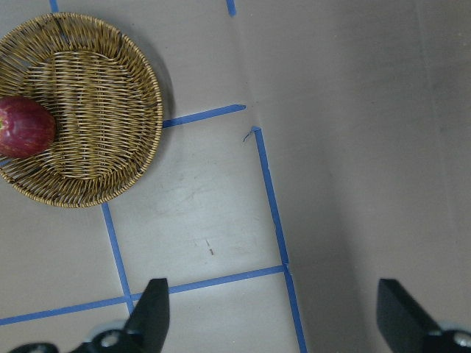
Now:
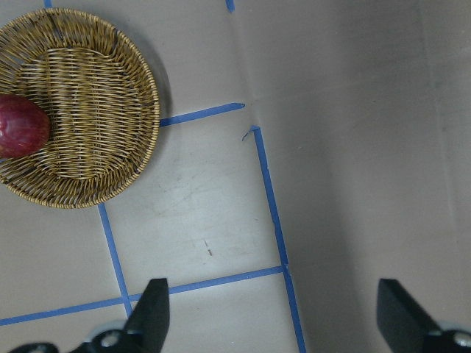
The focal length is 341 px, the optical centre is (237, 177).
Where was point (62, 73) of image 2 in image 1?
[67, 75]
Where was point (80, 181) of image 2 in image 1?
[84, 181]
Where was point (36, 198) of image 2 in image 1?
[41, 197]
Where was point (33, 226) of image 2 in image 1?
[38, 226]
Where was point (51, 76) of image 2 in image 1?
[57, 79]
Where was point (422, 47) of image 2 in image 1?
[420, 50]
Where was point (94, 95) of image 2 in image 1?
[99, 97]
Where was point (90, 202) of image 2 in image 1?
[94, 201]
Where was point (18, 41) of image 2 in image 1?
[26, 45]
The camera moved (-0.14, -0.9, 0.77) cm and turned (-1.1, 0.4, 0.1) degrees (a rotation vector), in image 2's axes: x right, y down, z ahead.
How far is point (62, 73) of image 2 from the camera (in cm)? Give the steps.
Same point in image 1: (67, 75)
Lens distortion: small
Corrected for the turn = (67, 75) rotated by (1.1, -0.4, -0.1) degrees = (63, 68)
Disparity in y = 68 - 73 = -5 px, too small to triangulate
Estimated depth ≈ 45.7 cm
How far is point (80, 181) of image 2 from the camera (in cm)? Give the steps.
Same point in image 1: (84, 181)
Lens distortion: small
Corrected for the turn = (84, 181) rotated by (1.1, -0.4, -0.1) degrees = (81, 175)
Disparity in y = 175 - 181 = -6 px, too small to triangulate
Estimated depth ≈ 47.1 cm
